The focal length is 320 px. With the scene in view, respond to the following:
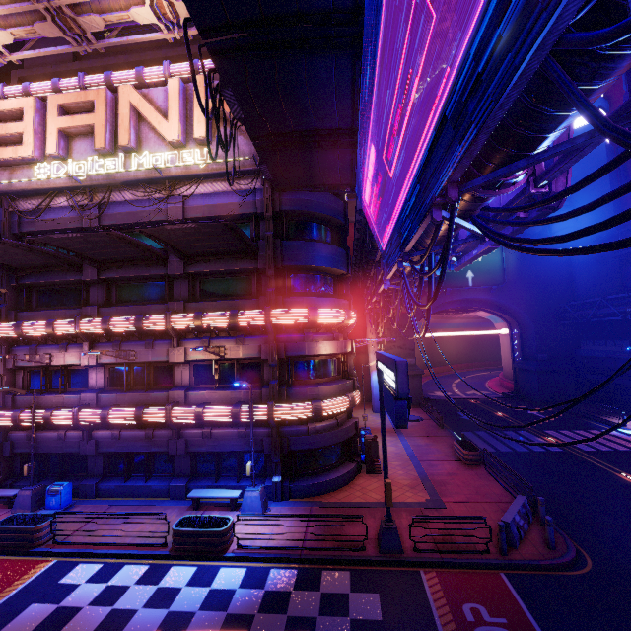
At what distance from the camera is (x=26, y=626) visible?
30.3 feet

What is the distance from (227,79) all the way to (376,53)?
4767mm

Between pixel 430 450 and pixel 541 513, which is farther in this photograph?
pixel 430 450

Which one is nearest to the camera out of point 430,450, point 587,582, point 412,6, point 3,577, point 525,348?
point 412,6

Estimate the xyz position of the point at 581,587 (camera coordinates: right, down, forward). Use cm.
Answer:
(825, 843, 980)

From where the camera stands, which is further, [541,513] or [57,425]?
[57,425]

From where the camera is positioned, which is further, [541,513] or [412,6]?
[541,513]

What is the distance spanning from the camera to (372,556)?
1128cm

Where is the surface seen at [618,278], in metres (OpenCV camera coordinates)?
(30.99, -3.78, 32.25)

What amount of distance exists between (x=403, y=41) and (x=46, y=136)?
19592mm

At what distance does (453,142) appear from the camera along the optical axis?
5363 millimetres

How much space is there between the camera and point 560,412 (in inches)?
135

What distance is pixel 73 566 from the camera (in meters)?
11.7

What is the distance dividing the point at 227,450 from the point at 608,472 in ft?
68.4

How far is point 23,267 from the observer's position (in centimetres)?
1766

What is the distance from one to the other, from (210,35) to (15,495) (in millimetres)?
21843

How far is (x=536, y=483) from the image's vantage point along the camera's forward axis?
16.6 metres

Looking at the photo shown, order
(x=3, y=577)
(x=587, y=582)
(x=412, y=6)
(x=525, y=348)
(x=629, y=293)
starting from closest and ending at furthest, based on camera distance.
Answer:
(x=412, y=6)
(x=587, y=582)
(x=3, y=577)
(x=629, y=293)
(x=525, y=348)

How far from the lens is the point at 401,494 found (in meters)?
15.6

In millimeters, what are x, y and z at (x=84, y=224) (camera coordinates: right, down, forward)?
(-12985, -5122, 17719)

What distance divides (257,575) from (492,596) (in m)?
7.48

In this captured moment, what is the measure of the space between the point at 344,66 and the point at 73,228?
17.3 metres

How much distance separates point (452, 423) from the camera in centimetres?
2844
